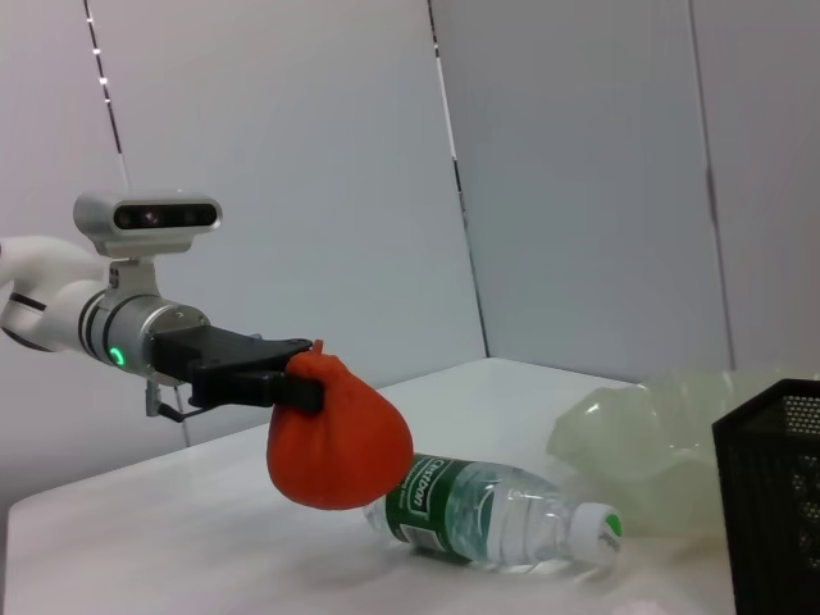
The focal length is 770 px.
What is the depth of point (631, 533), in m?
0.500
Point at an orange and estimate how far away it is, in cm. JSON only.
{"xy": [336, 437], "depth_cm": 43.3}
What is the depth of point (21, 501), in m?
0.802
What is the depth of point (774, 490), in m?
0.340
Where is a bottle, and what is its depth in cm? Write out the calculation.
Pixel: (493, 514)
Endpoints: (484, 567), (503, 465)
Size in the image = √((503 - 484)² + (567 - 465)²) = 104 px
Real size ≈ 6.3 cm
Depth = focal length × real size / size in the image = 770 × 6.3 / 104 = 46.6 cm
